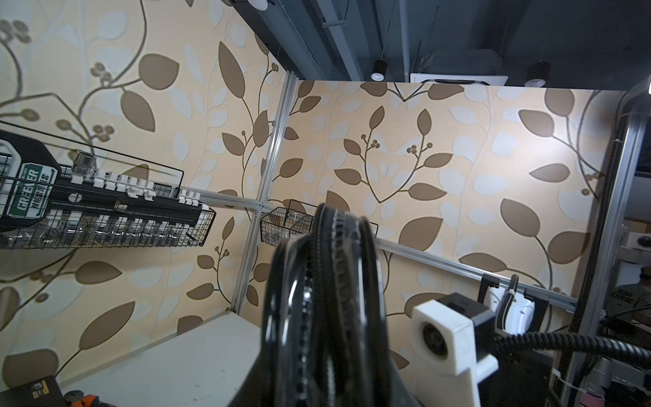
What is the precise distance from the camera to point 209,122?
683 millimetres

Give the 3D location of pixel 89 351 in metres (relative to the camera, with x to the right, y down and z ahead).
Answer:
(-0.541, 0.319, 0.521)

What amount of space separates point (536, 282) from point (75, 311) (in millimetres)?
1105

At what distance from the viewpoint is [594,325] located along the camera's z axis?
20.77 inches

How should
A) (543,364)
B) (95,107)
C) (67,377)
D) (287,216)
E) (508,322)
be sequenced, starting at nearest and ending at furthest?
(543,364), (508,322), (95,107), (67,377), (287,216)

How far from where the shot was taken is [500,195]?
2.141 ft

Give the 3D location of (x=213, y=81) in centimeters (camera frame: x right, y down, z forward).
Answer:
(-32.7, -33.3, 66.5)

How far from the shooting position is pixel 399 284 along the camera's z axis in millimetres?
729

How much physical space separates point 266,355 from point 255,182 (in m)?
0.89

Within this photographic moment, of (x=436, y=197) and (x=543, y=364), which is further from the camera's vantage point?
(x=436, y=197)

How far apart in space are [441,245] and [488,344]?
0.58 m

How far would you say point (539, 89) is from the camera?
25.35 inches

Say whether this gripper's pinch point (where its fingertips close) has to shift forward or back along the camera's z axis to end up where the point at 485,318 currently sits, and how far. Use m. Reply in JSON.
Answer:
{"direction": "forward", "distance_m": 0.065}

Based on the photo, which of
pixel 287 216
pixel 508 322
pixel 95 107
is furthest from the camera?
pixel 287 216

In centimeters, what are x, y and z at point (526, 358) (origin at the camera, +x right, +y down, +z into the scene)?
(17.4, 12.6, 19.6)

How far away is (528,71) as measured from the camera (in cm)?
208.1

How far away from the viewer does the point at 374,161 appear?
79.9 cm

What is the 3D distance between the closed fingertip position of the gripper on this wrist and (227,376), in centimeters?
67.2

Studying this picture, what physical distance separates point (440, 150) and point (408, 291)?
0.43 metres

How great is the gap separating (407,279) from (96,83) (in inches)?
34.90

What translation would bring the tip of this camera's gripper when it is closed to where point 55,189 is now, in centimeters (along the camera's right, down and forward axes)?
(-38.3, -6.9, 22.8)

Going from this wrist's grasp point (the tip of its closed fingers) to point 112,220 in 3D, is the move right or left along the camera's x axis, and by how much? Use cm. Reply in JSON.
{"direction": "left", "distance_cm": 36.2}

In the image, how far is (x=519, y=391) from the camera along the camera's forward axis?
0.632ft

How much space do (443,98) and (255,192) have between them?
74.6 cm

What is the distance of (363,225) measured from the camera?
0.283ft

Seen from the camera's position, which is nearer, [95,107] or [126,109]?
[95,107]

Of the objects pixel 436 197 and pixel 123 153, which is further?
pixel 436 197
